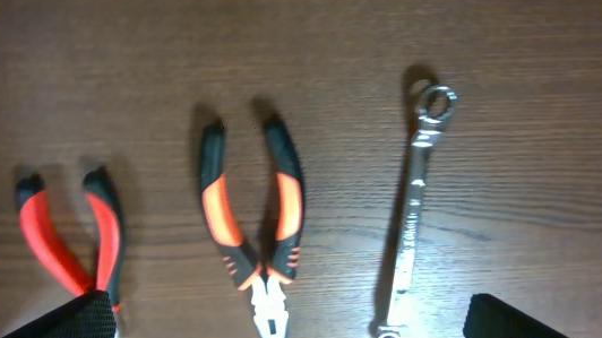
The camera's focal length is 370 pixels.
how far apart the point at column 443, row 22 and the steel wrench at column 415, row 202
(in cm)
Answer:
9.4 centimetres.
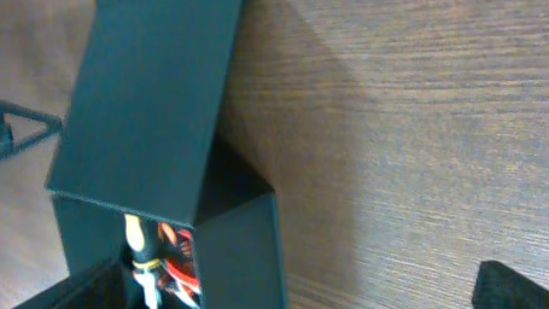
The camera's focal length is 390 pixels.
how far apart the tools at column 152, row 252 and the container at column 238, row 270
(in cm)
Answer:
11.9 centimetres.
